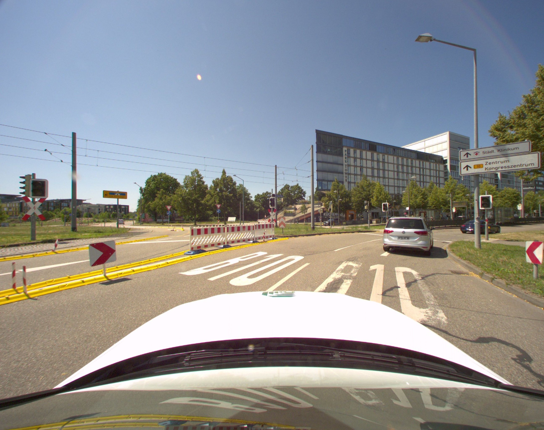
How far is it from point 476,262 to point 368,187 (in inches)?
2116

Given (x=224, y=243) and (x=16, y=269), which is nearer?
(x=16, y=269)

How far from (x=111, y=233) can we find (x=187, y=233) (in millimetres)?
5406

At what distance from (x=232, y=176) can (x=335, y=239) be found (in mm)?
37846

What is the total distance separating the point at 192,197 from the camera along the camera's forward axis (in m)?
46.5

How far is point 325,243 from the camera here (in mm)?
11603

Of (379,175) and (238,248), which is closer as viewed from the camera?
(238,248)

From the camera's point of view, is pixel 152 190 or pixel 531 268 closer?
pixel 531 268

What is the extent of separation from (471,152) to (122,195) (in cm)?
2885

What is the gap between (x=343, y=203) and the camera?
5069 cm

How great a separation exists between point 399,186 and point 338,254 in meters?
83.3

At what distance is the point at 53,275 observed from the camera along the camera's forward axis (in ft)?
13.2

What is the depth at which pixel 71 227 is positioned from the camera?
2134 centimetres

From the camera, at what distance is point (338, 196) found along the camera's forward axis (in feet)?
159

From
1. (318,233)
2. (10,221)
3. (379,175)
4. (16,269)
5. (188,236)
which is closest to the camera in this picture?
(16,269)

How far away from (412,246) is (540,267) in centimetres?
302

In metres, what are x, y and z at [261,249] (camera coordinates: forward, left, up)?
(9.38, 0.65, -1.63)

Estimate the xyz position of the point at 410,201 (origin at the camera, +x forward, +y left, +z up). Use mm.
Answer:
(44377, -29459, 2683)

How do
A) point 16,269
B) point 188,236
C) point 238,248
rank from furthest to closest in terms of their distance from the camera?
1. point 188,236
2. point 238,248
3. point 16,269

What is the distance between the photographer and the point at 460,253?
7.78m

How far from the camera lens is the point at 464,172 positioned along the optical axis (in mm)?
10139

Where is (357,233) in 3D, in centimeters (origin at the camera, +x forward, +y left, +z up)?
(1881, -753, -180)

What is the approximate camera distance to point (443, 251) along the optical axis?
9.85 m
